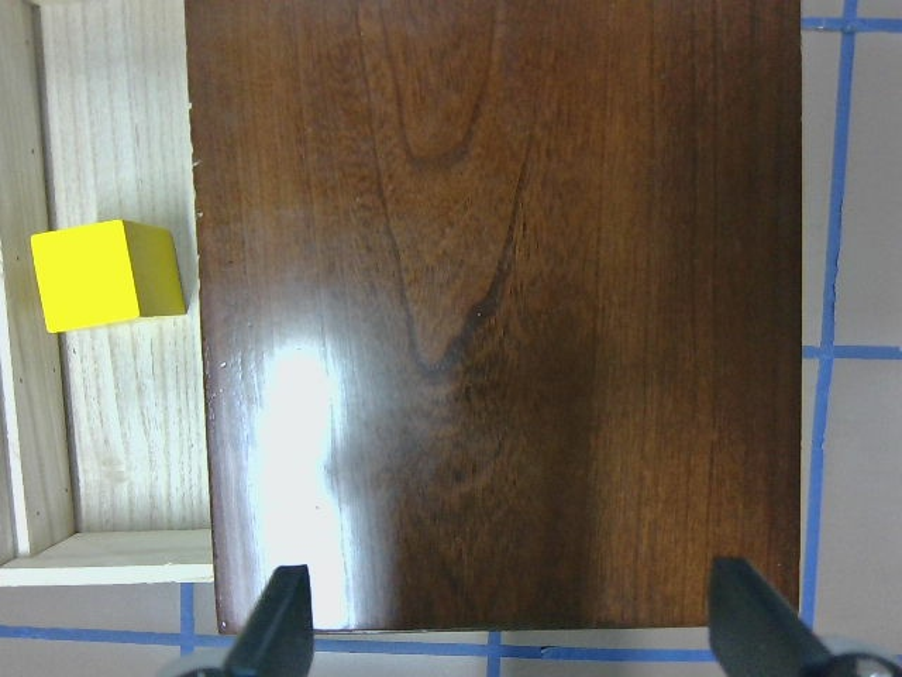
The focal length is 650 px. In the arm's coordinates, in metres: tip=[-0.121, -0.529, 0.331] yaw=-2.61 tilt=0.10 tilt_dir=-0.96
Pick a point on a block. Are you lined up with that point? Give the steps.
Block: at (110, 271)
Where the gripper would land: (488, 467)
Offset right in the picture ≈ -0.183 m
Offset up in the picture ≈ 0.091 m
Picture right, in the arm's axes = (cos(yaw), sin(yaw)) = (cos(-2.61), sin(-2.61)) = (-0.862, -0.507)
Picture up, in the arm's axes = (-sin(yaw), cos(yaw)) = (0.507, -0.862)
Move = offset right × picture right + offset up × picture up = -0.183 × (-0.862, -0.507) + 0.091 × (0.507, -0.862) = (0.204, 0.014) m
New position = tip + move = (-0.121, -0.529) + (0.204, 0.014) = (0.083, -0.515) m
Length of the move = √(0.204² + 0.014²) = 0.204 m
Lined up (within 0.02 m)? 0.204 ≥ 0.02, so no
